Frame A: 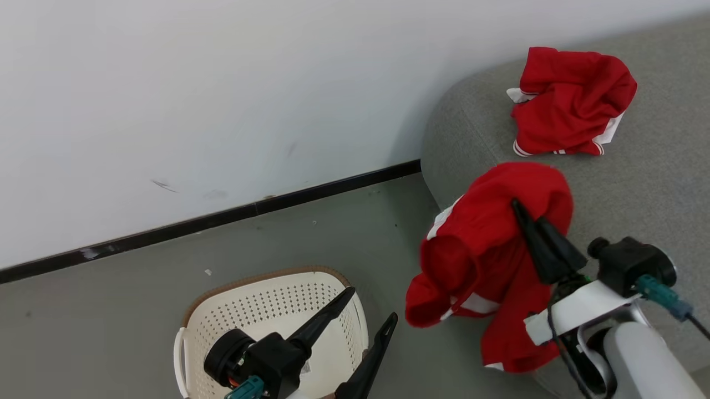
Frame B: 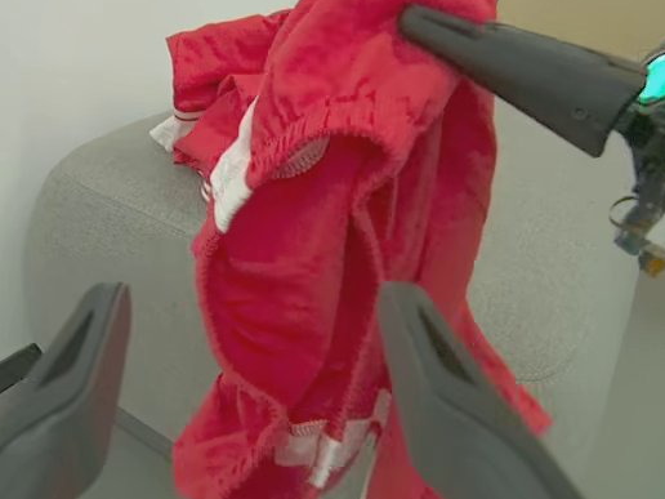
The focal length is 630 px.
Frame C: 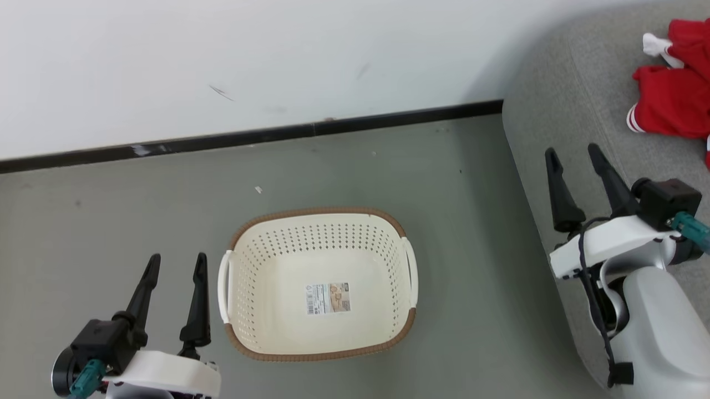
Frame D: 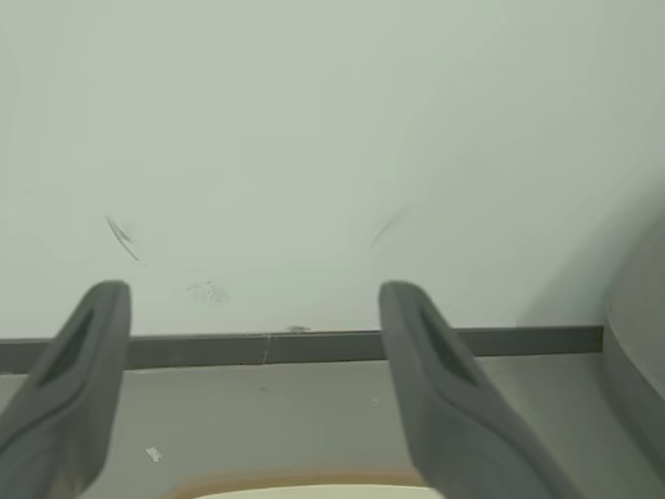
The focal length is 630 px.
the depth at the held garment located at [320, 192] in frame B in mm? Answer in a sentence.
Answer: The estimated depth of the held garment located at [320, 192] in frame B from the camera is 212 millimeters.
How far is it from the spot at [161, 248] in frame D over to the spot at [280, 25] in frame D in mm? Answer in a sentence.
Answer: The spot at [161, 248] in frame D and the spot at [280, 25] in frame D sit about 231 millimeters from each other.
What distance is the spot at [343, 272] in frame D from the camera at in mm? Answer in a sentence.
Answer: The distance from the camera to the spot at [343, 272] in frame D is 648 millimeters.
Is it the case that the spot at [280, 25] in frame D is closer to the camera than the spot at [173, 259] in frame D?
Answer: yep
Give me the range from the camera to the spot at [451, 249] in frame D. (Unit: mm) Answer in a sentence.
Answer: The camera is separated from the spot at [451, 249] in frame D by 662 millimeters.
